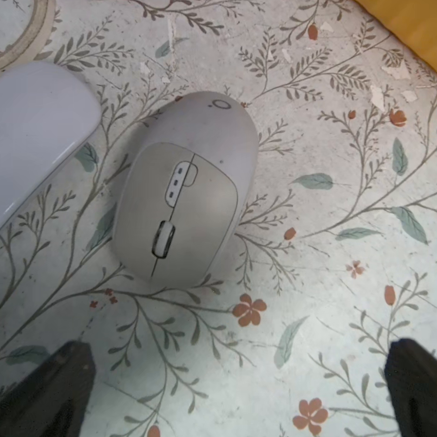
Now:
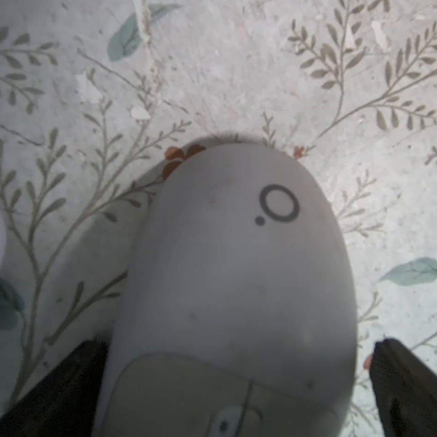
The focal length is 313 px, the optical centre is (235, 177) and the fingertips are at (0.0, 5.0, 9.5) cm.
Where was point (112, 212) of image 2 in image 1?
[146, 122]
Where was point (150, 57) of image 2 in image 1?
[173, 57]
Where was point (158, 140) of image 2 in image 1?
[172, 92]
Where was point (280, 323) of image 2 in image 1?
[211, 135]
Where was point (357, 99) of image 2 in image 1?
[275, 83]
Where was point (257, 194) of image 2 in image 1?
[211, 100]
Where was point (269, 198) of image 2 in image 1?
[216, 102]
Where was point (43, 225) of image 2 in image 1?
[114, 124]
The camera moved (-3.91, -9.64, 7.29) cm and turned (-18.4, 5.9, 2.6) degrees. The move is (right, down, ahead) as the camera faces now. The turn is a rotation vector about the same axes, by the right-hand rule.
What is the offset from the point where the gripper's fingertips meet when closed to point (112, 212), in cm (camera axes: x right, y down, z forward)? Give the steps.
In image 1: (146, 122)
Lens distortion: small
Corrected for the turn = (146, 122) rotated by (18.4, -5.9, -2.6) degrees = (91, 9)
Parallax in y = 9 − 212 = -203 px
Pixels from centre = 9 − 177 = -168 px
Depth = (focal length × move down − pixels from centre × move ahead) / parallax = (313 × (-9.64) − (-168) × 7.29) / (-203) = (-3017.32 − (-1224.72)) / (-203) = -1792.6 / (-203) = 8.8 cm
Right of the camera = (x − centre x) × depth / focal length = (112 − 235) × 8.8 / 313 = -3.5 cm
Down from the camera = (y − centre y) × depth / focal length = (212 − 177) × 8.8 / 313 = 1.0 cm
Offset = (right, down, depth) − fingertips = (-3.5, 1.0, 8.8) − (0.0, 5.0, 9.5) = (-3.5, -4.0, -0.7) cm
Between the fingers? no
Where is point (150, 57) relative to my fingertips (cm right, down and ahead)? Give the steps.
In image 1: (173, 57)
Lens distortion: small, but non-square pixels can throw off triangulation
Estimated depth ≈ 9.0 cm
Right of the camera ≈ -2.4 cm
Down from the camera ≈ -3.2 cm
Offset = (right, down, depth) − fingertips = (-2.4, -3.2, 9.0) − (0.0, 5.0, 9.5) = (-2.4, -8.2, -0.5) cm
Between the fingers? no
